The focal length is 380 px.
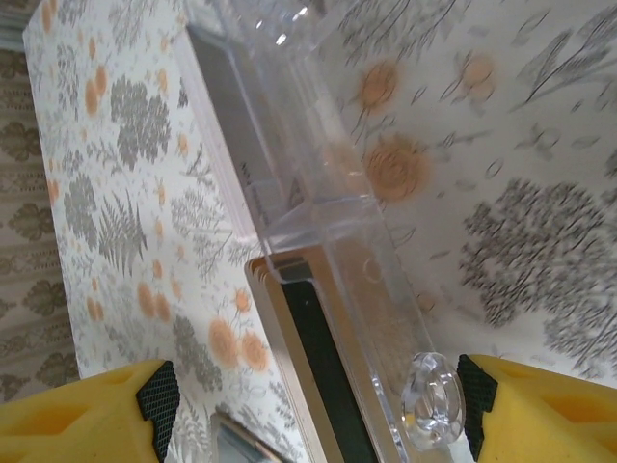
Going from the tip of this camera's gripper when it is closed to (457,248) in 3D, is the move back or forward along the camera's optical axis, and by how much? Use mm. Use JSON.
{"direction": "forward", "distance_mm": 64}

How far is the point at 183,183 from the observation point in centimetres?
30.8

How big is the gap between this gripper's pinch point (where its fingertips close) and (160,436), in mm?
38

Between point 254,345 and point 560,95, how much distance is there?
233 millimetres

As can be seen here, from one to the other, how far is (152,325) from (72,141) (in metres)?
0.285

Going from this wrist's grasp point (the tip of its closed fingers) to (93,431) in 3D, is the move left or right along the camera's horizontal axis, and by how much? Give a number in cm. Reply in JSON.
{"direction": "left", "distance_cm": 3.7}

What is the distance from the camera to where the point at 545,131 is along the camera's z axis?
0.130 metres

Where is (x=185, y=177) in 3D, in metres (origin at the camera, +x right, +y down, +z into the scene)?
(-0.102, -0.043, 0.304)

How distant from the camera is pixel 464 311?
0.524 feet

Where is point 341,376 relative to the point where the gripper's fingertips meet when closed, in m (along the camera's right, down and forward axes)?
(0.008, 0.009, 0.023)

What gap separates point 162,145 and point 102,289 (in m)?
0.283

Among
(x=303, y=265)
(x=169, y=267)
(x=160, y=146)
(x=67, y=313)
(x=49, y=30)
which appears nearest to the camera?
(x=303, y=265)

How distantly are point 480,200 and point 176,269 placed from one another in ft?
0.896

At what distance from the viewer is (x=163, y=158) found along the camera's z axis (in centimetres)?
32.7

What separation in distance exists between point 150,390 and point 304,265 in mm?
59

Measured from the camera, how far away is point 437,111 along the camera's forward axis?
0.155 meters

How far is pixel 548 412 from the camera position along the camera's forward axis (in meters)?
0.063

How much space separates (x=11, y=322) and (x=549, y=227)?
815mm

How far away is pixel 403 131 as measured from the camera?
6.55 inches

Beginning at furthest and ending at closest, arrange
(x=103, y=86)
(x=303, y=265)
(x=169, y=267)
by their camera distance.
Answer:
1. (x=103, y=86)
2. (x=169, y=267)
3. (x=303, y=265)

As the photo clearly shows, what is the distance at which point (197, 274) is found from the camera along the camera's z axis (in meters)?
0.315

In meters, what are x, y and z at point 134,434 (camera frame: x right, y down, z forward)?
(-0.035, 0.040, 0.073)

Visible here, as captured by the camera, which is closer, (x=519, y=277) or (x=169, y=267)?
(x=519, y=277)

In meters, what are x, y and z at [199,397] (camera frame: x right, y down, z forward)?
(-0.105, 0.156, 0.350)

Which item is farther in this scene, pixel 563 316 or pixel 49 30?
pixel 49 30

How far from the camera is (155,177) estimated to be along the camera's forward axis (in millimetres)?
341

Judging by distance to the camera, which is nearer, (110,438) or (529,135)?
(110,438)
